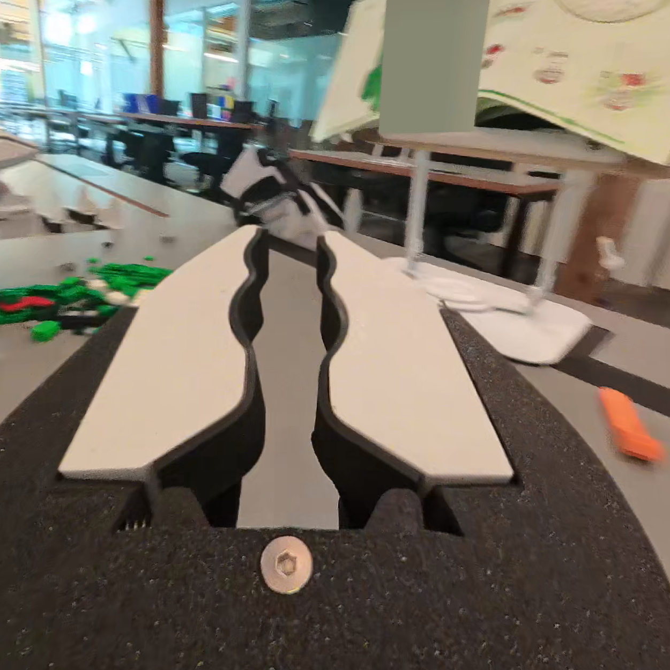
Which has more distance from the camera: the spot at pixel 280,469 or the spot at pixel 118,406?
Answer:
The spot at pixel 280,469, by depth.
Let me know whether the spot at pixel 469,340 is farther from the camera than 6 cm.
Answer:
Yes.
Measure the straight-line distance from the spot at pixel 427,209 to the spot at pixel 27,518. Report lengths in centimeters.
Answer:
Just about 182.2 cm.
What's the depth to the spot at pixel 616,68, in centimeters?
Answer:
I'd say 28.9 cm.
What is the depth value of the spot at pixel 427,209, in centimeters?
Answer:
Roughly 174.5 cm.
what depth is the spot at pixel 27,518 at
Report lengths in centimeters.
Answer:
Approximately 5.8 cm.
